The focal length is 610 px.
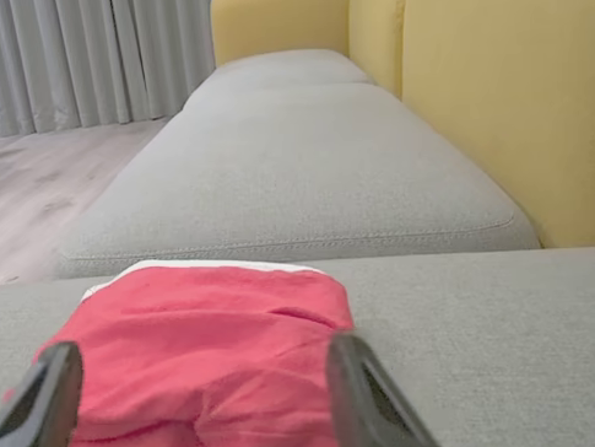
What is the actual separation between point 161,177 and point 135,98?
10.248 feet

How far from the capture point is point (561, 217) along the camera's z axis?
689 mm

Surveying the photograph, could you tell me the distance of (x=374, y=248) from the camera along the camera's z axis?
659 millimetres

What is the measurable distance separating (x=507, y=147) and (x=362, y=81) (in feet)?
3.122

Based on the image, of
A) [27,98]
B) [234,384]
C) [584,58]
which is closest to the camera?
[234,384]

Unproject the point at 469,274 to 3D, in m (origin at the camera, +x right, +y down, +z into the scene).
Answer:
(0.116, 0.037, 0.440)

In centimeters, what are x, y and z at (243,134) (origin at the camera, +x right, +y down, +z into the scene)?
(-9.4, -14.9, 105.9)

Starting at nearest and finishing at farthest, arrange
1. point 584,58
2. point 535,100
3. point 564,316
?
point 564,316, point 584,58, point 535,100

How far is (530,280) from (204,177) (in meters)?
0.480

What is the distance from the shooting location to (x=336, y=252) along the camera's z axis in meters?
0.661

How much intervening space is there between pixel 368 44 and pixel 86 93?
90.14 inches

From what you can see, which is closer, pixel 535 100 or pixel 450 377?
pixel 450 377

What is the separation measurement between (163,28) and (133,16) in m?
0.193

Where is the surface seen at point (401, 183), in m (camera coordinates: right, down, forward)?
(0.118, -0.044, 0.750)

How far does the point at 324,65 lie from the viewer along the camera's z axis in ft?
6.805

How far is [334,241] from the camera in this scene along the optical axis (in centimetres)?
65.8

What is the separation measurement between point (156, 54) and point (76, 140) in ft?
2.466

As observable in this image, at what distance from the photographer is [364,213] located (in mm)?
685

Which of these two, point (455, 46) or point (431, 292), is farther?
point (455, 46)

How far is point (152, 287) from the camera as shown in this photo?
33.0 cm

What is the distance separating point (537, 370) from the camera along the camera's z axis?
32.0 cm

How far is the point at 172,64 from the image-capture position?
374.2cm

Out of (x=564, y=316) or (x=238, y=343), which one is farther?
(x=564, y=316)
